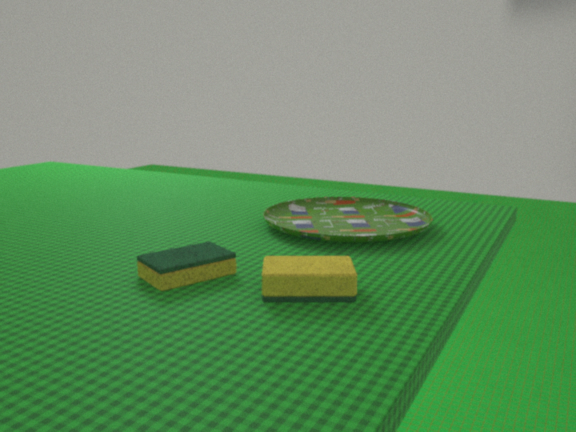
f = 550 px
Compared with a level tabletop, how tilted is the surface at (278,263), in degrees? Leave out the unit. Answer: 0
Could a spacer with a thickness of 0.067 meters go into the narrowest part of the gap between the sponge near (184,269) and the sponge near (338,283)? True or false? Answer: False.
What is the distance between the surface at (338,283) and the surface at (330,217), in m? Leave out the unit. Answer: 0.351
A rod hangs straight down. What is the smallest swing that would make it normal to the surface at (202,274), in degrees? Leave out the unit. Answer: 90
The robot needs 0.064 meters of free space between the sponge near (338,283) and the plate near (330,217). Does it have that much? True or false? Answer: True.
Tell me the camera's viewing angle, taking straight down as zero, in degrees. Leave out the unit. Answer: 76
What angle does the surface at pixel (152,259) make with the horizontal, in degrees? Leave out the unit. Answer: 1
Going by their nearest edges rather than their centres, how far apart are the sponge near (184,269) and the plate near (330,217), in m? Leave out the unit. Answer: 0.130
